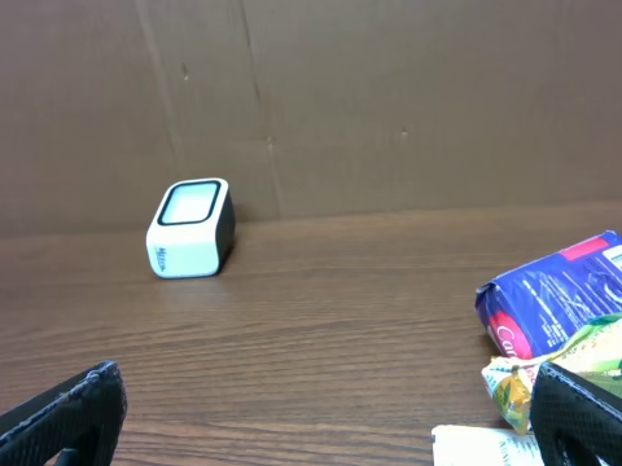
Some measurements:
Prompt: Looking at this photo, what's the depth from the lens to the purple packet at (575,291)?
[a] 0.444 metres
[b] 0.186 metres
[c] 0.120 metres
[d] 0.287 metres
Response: d

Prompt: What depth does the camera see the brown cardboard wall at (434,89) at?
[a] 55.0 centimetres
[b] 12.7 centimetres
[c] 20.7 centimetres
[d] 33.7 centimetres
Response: a

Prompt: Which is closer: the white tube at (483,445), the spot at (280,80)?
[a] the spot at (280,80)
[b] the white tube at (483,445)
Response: b

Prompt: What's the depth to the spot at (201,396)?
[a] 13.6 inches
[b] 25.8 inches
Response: a

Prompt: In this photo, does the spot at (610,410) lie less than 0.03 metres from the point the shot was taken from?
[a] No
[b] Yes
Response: a

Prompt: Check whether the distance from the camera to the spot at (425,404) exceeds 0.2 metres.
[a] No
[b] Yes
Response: b

